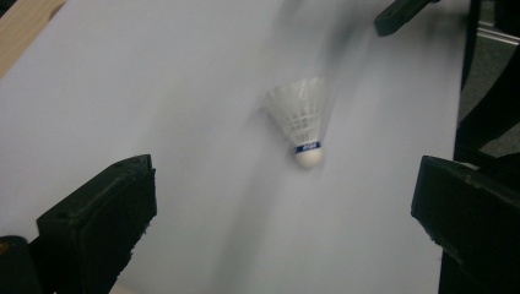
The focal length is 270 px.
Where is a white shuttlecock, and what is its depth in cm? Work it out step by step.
Position in the image: (297, 98)
Opposite edges: (296, 82), (296, 158)
Span in pixels = 158 - 82 = 76 px
True span ≈ 7.0 cm
Distance = focal length * true span / span in pixels = 270 * 7.0 / 76 = 24.9 cm
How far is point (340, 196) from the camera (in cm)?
25.4
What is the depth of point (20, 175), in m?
0.268
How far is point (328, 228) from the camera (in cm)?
24.3
